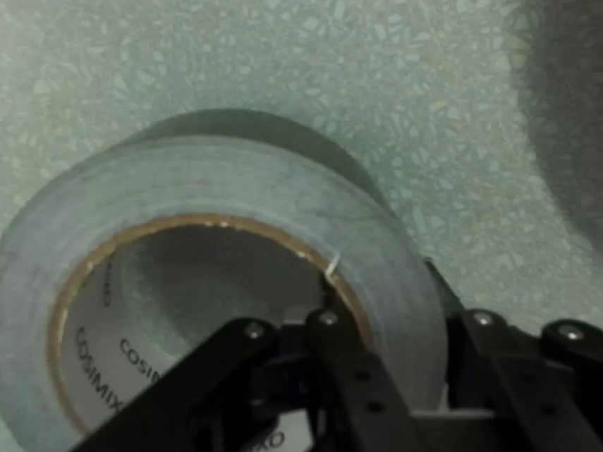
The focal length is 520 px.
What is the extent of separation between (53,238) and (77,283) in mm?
12

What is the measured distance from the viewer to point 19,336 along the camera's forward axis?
4.87 inches

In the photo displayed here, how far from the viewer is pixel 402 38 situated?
163 mm

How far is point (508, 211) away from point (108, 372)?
0.143 m

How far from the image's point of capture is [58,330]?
0.125 metres

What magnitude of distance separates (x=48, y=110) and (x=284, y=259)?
97 millimetres

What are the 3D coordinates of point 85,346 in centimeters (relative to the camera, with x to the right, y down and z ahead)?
(-6.2, 3.5, 14.6)

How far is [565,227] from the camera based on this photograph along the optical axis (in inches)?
7.24

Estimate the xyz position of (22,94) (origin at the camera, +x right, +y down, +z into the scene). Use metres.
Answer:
(-0.096, -0.045, 0.174)

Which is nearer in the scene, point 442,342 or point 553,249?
point 442,342

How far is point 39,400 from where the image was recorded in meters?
0.129

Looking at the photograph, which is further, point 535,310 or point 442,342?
point 535,310

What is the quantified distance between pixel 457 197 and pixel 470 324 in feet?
0.219

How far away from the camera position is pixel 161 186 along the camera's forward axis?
11.4 centimetres

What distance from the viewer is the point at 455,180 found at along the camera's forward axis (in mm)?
179

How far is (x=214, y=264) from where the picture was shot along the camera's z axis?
0.191m

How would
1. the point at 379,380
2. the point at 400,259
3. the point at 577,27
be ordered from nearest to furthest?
1. the point at 379,380
2. the point at 400,259
3. the point at 577,27

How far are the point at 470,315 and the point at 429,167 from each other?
0.065 metres

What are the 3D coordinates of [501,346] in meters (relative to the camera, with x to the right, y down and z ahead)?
(0.044, 0.026, 0.115)

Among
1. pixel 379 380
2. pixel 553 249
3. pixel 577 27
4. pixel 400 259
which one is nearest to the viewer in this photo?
pixel 379 380

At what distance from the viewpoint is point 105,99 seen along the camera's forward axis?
0.173m

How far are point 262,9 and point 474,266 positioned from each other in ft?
0.377

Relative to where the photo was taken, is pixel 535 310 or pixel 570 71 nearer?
pixel 570 71
